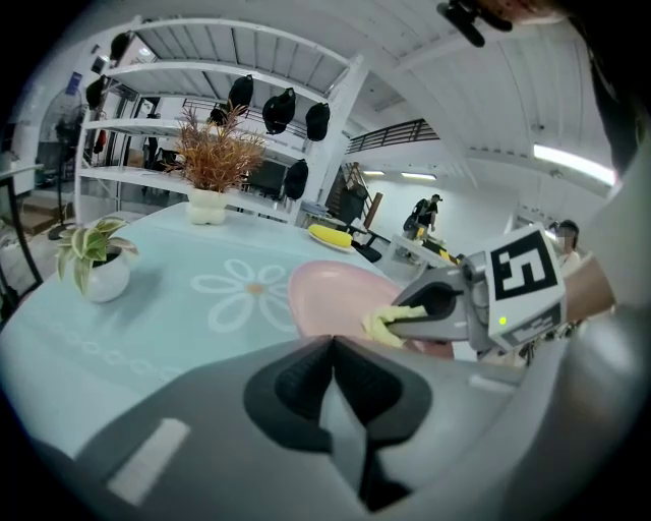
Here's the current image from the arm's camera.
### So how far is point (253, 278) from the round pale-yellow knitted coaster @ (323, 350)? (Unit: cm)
round pale-yellow knitted coaster not visible

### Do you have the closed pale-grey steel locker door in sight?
no

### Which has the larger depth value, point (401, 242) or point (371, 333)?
point (401, 242)

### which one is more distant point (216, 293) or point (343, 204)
point (343, 204)

